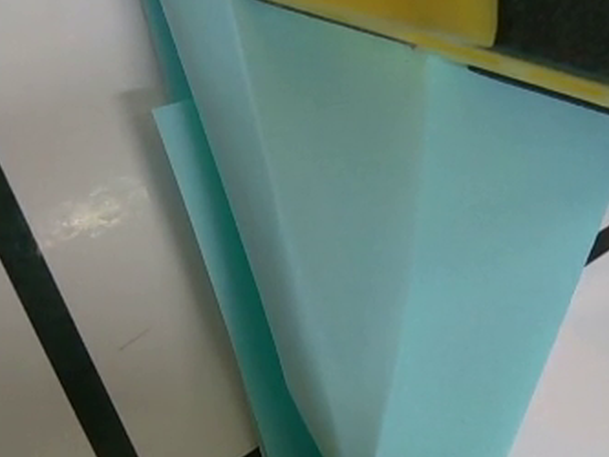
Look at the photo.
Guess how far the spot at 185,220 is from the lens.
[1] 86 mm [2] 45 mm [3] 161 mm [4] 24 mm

[1] 86 mm

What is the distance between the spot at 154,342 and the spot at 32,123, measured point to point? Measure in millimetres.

27 mm

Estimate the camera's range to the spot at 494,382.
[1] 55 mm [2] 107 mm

[2] 107 mm

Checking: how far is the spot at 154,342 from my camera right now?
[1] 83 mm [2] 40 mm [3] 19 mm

[1] 83 mm

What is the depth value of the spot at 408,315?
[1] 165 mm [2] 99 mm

[2] 99 mm

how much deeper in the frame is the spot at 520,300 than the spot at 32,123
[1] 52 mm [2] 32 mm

[2] 32 mm

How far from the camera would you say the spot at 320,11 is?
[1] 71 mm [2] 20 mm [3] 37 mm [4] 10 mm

[1] 71 mm

